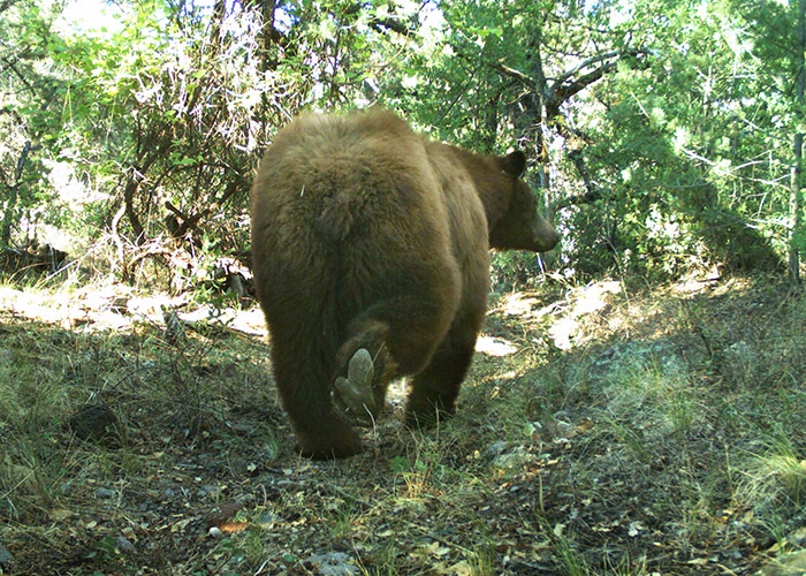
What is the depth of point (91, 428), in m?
4.152
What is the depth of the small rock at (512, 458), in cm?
372.9
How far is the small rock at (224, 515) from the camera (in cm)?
333.2
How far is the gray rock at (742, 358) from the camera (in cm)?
444.9
